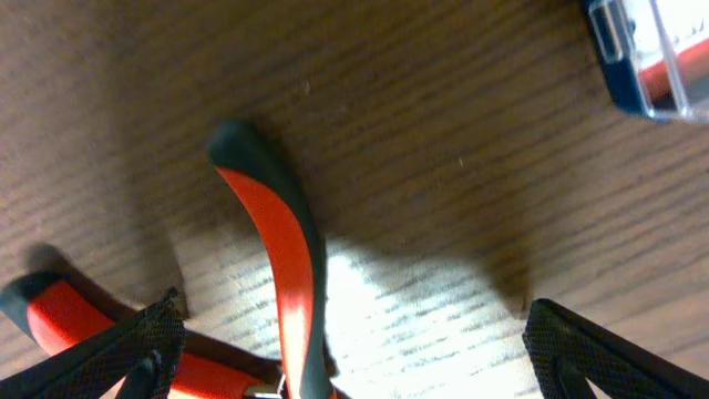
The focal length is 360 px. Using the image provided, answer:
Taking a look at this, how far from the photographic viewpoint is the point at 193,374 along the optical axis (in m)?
0.10

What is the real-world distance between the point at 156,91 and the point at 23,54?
0.03 m

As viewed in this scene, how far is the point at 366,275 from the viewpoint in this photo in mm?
97

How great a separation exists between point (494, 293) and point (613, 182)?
0.132 feet

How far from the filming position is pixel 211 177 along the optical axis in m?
0.09

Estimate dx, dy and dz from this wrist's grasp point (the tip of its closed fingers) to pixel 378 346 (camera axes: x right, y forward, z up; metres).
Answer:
(0.008, 0.009, -0.008)

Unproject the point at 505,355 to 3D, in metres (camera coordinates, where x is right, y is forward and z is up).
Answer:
(0.045, 0.104, -0.046)

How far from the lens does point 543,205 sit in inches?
3.53

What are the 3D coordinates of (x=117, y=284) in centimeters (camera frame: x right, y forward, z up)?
(-6.5, 9.9, -2.4)

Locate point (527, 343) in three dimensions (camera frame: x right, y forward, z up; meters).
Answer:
(0.047, 0.095, -0.038)

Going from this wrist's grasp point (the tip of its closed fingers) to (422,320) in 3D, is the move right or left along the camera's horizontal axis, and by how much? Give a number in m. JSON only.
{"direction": "right", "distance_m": 0.020}

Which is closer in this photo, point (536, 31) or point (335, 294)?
point (536, 31)

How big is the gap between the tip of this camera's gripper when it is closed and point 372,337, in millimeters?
11

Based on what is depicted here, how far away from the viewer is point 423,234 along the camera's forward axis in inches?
3.64

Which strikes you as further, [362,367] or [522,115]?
[362,367]

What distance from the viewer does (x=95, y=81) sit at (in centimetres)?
8.2

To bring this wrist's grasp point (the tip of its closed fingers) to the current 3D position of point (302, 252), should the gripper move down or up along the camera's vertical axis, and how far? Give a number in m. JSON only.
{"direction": "up", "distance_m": 0.022}

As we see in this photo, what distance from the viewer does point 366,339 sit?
103 mm

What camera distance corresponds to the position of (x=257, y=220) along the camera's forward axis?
85mm

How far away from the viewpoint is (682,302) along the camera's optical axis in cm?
9.8

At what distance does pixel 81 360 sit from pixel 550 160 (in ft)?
0.35

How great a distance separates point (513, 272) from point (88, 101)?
114 mm

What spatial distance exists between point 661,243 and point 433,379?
0.07 m

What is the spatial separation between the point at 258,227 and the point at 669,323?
4.55 inches
